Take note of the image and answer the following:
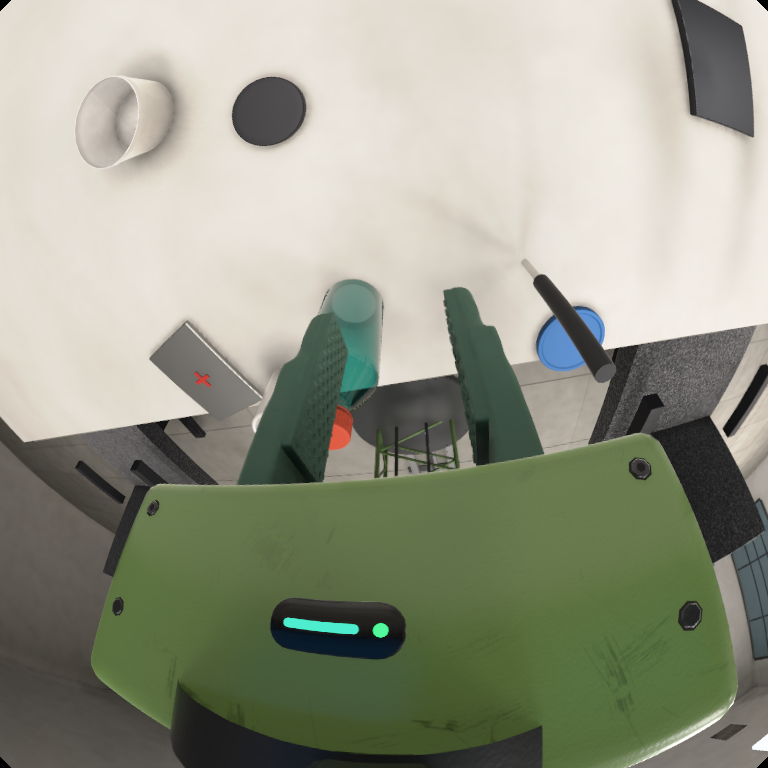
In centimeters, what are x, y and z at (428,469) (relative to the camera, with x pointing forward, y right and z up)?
(110.2, 15.7, -30.1)

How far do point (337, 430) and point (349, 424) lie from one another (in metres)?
0.011

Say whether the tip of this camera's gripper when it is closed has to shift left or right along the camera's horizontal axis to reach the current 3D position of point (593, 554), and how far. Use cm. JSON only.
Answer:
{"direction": "right", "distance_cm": 2.3}

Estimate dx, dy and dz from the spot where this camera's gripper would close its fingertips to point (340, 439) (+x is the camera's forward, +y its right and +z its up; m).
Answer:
(0.075, -0.034, -0.071)

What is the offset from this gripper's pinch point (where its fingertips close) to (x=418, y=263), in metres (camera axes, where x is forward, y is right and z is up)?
(0.168, 0.031, 0.089)

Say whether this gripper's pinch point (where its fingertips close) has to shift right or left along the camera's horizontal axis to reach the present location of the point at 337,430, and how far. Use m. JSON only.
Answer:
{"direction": "left", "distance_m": 0.035}

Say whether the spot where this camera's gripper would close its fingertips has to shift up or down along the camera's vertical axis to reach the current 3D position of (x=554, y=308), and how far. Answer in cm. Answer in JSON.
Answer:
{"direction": "up", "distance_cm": 2.5}

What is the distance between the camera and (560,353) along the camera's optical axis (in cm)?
37.2

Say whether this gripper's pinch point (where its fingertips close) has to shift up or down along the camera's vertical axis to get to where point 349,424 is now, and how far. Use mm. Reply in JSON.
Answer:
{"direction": "down", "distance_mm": 61}

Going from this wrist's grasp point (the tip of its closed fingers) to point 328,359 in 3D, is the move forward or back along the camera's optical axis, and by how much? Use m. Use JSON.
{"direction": "back", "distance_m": 0.026}

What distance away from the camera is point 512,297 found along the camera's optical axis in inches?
13.03

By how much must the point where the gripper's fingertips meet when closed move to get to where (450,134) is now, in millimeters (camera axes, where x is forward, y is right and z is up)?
(76, 54, 185)

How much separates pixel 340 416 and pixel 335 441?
0.020 meters

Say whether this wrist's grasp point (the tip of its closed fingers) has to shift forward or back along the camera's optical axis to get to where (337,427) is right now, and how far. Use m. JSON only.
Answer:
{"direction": "forward", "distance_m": 0.066}

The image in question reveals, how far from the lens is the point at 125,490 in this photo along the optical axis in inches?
110.61

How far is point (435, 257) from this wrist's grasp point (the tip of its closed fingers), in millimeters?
194

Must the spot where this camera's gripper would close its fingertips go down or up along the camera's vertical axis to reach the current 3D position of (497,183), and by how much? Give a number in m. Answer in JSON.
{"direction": "up", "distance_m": 0.153}

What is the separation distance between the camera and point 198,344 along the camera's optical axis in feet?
1.240

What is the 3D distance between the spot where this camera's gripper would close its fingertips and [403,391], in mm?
1004
